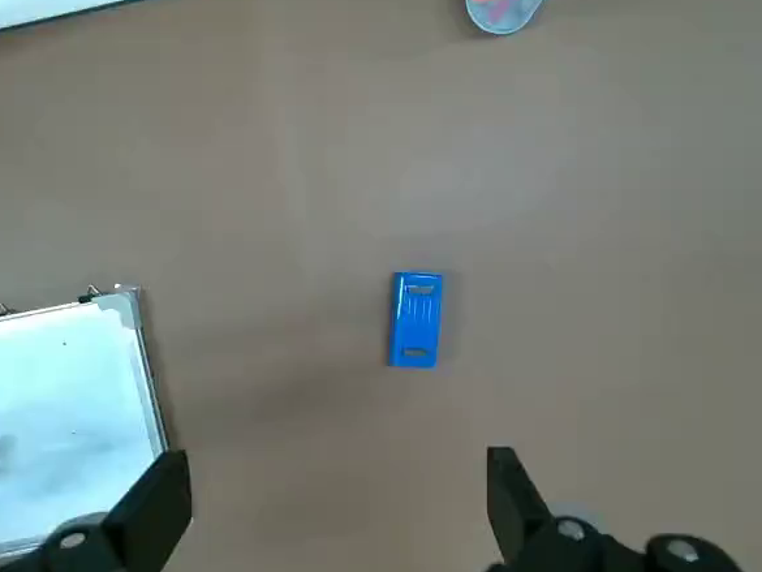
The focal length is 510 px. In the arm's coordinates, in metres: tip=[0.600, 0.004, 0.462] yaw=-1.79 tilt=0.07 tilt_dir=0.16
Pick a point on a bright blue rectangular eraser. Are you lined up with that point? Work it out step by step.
Bright blue rectangular eraser: at (416, 291)
Going straight down, the gripper lands at: (374, 301)
Error right in the picture ≈ 0.048 m
Error up in the picture ≈ 0.016 m
Picture right, in the arm's axes = (cos(yaw), sin(yaw)) = (cos(-1.79), sin(-1.79)) = (-0.217, -0.976)
Picture up, in the arm's axes = (-sin(yaw), cos(yaw)) = (0.976, -0.217)
Move = error right × picture right + error up × picture up = 0.048 × (-0.217, -0.976) + 0.016 × (0.976, -0.217) = (0.005, -0.050) m
New position = tip + move = (0.600, 0.004) + (0.005, -0.050) = (0.605, -0.046) m
Distance to move = √(0.005² + (-0.050)²) = 0.050 m
Lined up (within 0.02 m)? 0.050 ≥ 0.02, so no
